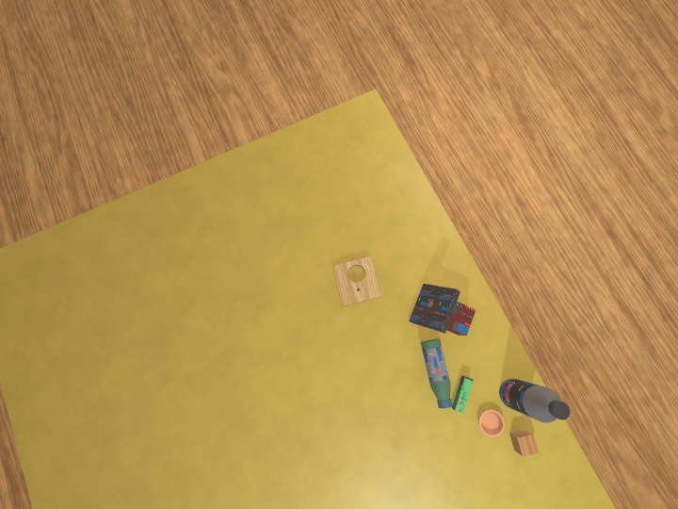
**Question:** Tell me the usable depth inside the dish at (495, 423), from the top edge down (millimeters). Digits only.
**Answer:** 11

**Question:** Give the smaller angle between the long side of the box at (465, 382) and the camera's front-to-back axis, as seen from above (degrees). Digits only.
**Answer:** 22

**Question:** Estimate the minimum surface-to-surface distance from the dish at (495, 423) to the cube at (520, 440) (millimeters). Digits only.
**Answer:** 21

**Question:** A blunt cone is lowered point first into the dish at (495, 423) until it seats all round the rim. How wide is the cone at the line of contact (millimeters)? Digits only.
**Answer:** 46

